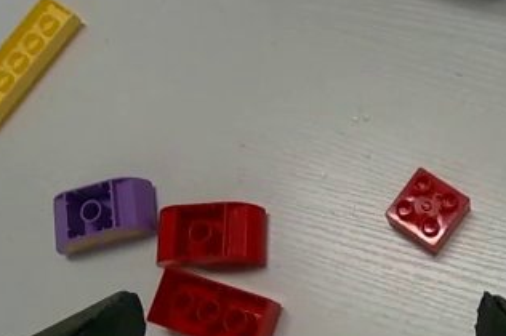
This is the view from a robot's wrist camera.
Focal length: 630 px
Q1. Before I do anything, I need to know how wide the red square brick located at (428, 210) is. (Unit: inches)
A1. Best guess: 1.3 inches.

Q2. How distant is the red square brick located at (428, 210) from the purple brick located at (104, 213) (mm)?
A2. Just about 186 millimetres.

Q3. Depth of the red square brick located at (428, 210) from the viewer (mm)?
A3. It's about 322 millimetres away.

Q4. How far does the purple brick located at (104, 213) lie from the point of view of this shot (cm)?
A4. I'd say 36.4 centimetres.

